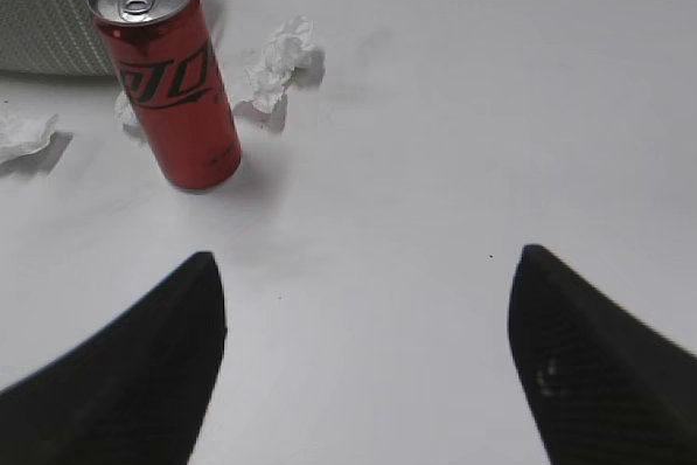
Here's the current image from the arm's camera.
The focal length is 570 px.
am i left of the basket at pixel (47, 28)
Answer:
No.
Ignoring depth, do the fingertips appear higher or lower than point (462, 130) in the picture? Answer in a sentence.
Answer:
The fingertips are lower in the picture.
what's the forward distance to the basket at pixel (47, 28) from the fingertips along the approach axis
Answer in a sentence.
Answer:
The forward offset of the basket at pixel (47, 28) from the gripper's fingertips along the approach axis is 30.9 centimetres.
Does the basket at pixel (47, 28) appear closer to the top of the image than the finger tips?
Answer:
Yes.
